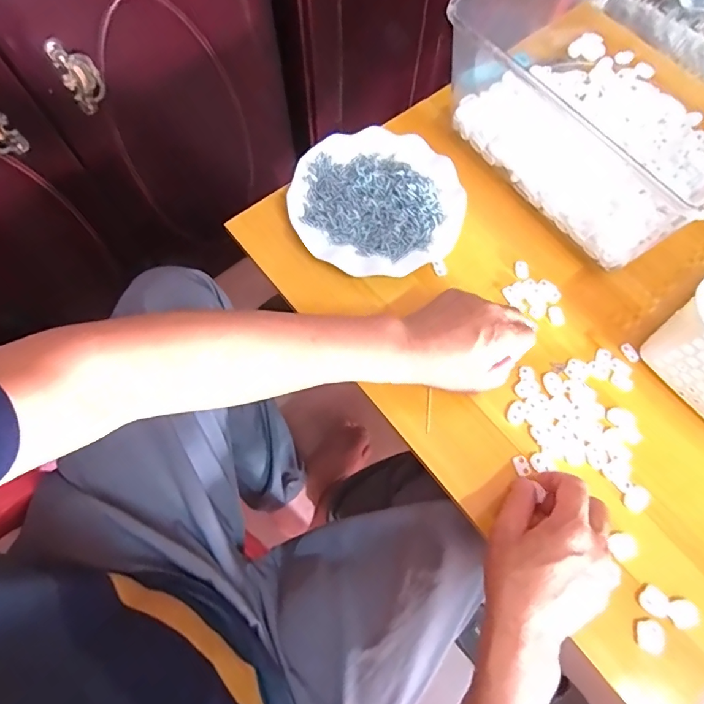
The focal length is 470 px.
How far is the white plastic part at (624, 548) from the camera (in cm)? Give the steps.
Opposite edges: (608, 547), (638, 547)
Actual size ≈ 2.5 cm
Apparent size = 638 - 608 = 30 px
Distance from the camera = focal length × actual size / apparent size = 470 × 2.5 / 30 = 39.2 cm
